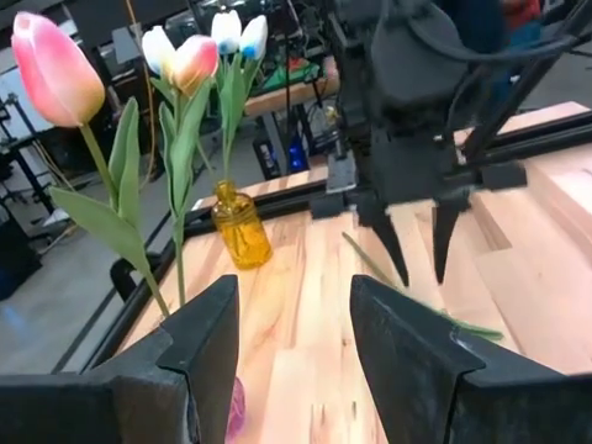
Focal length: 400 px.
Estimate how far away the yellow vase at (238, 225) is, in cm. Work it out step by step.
Actual size ≈ 13.5 cm
Edges: (221, 180), (254, 266)
Size in the image = √((254 − 221)² + (266 − 180)²) = 92 px
Distance from the camera = focal length × actual size / size in the image = 400 × 13.5 / 92 = 58.7 cm
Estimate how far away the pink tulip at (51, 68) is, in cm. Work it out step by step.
Actual size ≈ 2.9 cm
Edges: (25, 85), (79, 51)
Size in the image = √((79 − 25)² + (85 − 51)²) = 64 px
Distance from the camera = focal length × actual size / size in the image = 400 × 2.9 / 64 = 18.1 cm
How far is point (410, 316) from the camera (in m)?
0.079
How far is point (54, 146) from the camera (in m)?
5.203
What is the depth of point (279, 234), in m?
0.655
